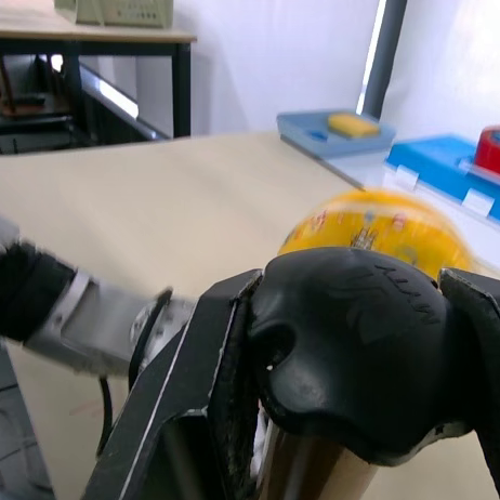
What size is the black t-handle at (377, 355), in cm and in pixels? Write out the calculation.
True size ~ 3.8 cm
Endpoints: (254, 364), (470, 349)
Size in pixels = sqrt((470 - 254)**2 + (364 - 349)**2) = 217 px
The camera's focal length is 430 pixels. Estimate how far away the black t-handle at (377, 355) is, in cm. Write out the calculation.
Distance = focal length * true size / size in pixels = 430 * 3.8 / 217 = 7.5 cm
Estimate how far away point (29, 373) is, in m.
0.338
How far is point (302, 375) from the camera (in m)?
0.067
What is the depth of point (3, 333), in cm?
24.5
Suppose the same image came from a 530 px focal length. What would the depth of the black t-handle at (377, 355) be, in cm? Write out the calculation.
Distance = focal length * true size / size in pixels = 530 * 3.8 / 217 = 9.3 cm
